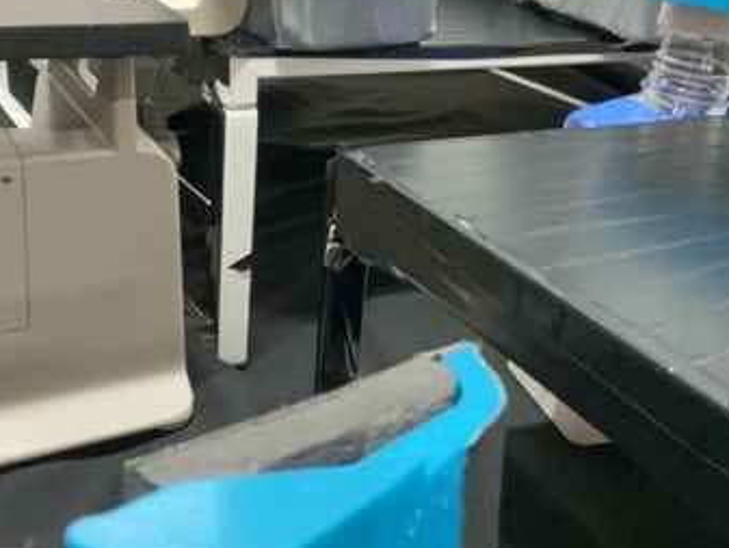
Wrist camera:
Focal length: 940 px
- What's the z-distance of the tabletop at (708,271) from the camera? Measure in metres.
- 0.243 metres
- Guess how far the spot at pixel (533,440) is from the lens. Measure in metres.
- 0.430 metres
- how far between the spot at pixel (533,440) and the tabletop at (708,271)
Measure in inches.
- 8.0 inches
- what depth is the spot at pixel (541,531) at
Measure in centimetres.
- 37.4 centimetres
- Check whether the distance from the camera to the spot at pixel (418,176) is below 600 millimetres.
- yes
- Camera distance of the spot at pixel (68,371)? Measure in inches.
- 15.5 inches
